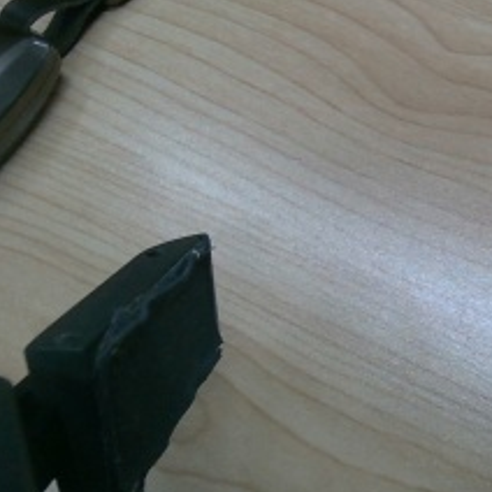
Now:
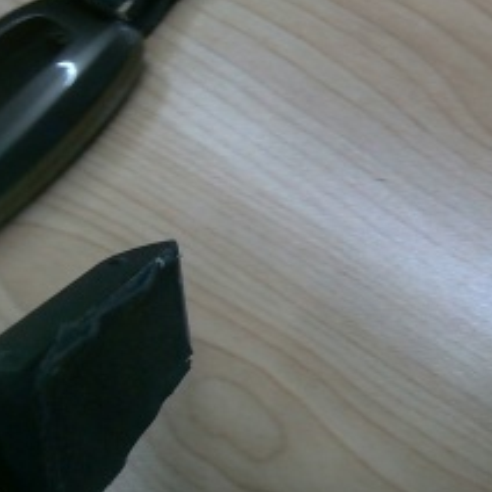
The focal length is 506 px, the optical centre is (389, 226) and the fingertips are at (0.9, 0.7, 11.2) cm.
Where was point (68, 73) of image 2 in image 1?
out of view
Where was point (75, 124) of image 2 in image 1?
out of view
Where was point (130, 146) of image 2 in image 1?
[50, 155]
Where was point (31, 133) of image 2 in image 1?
out of view
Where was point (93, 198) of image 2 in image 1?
[12, 206]
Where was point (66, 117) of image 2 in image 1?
out of view
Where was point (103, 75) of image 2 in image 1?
[14, 87]
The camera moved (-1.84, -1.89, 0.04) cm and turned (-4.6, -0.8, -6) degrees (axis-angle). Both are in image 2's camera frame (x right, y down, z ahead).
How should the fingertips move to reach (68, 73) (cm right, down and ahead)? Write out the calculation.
Same point in image 1: out of view, so can't triangulate
Depth ≈ 12.7 cm
Right of the camera = (x - centre x) · depth / focal length = (68 - 389) · 12.7 / 506 = -8.1 cm
Down from the camera = (y - centre y) · depth / focal length = (73 - 226) · 12.7 / 506 = -3.8 cm
Offset = (right, down, depth) - fingertips = (-8.1, -3.8, 12.7) - (0.9, 0.7, 11.2) = (-9.0, -4.5, 1.5) cm
Between the fingers? no
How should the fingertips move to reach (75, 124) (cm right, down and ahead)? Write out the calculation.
Same point in image 1: out of view, so can't triangulate
Depth ≈ 12.8 cm
Right of the camera = (x - centre x) · depth / focal length = (75 - 389) · 12.8 / 506 = -7.9 cm
Down from the camera = (y - centre y) · depth / focal length = (124 - 226) · 12.8 / 506 = -2.6 cm
Offset = (right, down, depth) - fingertips = (-7.9, -2.6, 12.8) - (0.9, 0.7, 11.2) = (-8.8, -3.3, 1.6) cm
Between the fingers? no
